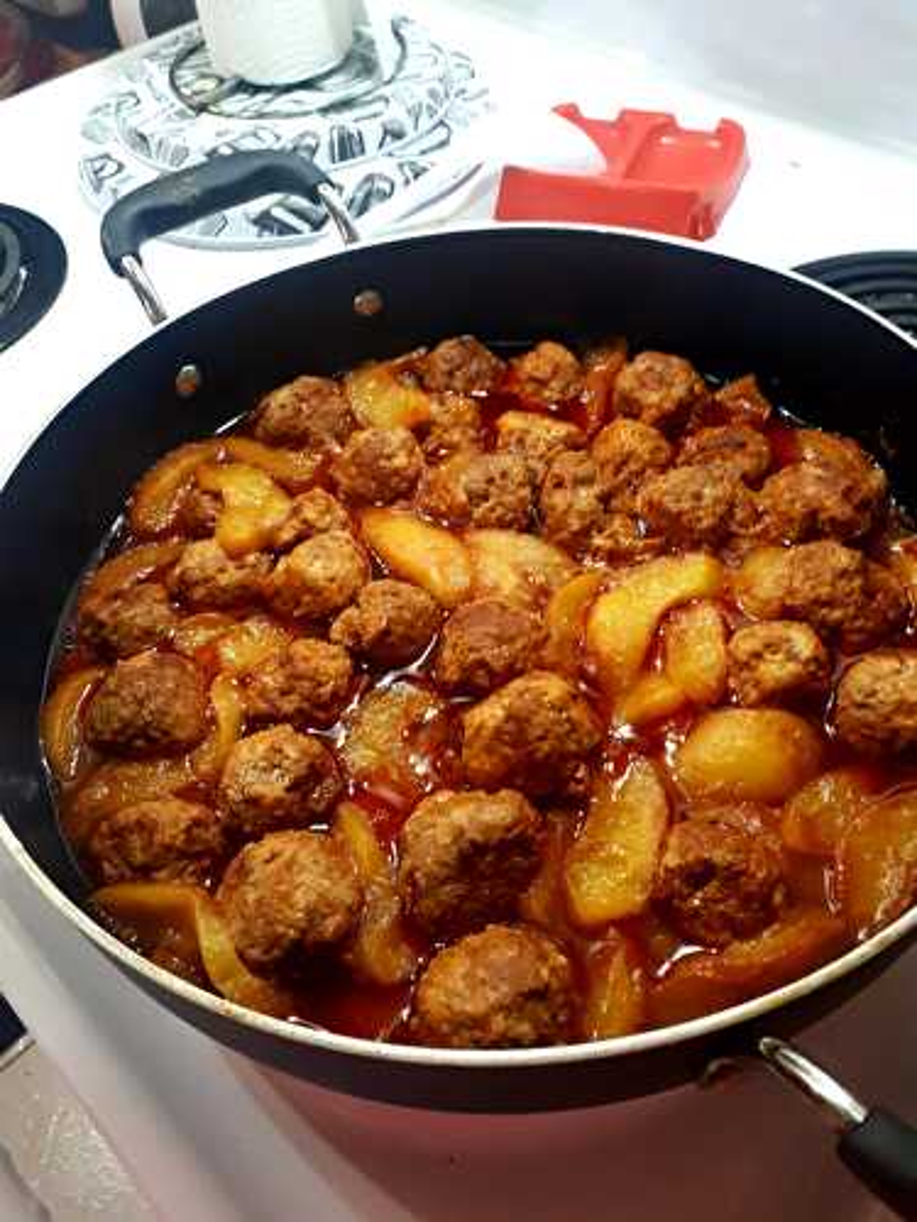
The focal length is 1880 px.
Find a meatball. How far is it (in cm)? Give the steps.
Location: (495, 993)
Edges: (414, 1008), (570, 978)
Apparent size = √((570 − 414)² + (1008 − 978)²) = 159 px
True size ≈ 4.5 cm
Depth = focal length × true size ÷ apparent size = 1880 × 4.5 ÷ 159 = 53.2 cm
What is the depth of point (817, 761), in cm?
60.3
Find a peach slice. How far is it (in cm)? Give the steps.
Location: (617, 849)
Edges: (590, 927), (649, 761)
Apparent size = √((649 − 590)² + (927 − 761)²) = 176 px
True size ≈ 5.4 cm
Depth = focal length × true size ÷ apparent size = 1880 × 5.4 ÷ 176 = 57.7 cm
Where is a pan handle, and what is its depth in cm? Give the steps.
Location: (206, 201)
Edges: (103, 243), (319, 169)
Apparent size = √((319 − 103)² + (243 − 169)²) = 228 px
True size ≈ 8.6 cm
Depth = focal length × true size ÷ apparent size = 1880 × 8.6 ÷ 228 = 70.9 cm
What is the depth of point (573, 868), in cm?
57.9
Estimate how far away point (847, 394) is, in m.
0.704
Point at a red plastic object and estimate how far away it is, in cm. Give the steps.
Location: (637, 177)
Edges: (500, 191), (747, 164)
Apparent size = √((747 − 500)² + (191 − 164)²) = 248 px
True size ≈ 11.1 cm
Depth = focal length × true size ÷ apparent size = 1880 × 11.1 ÷ 248 = 84.1 cm
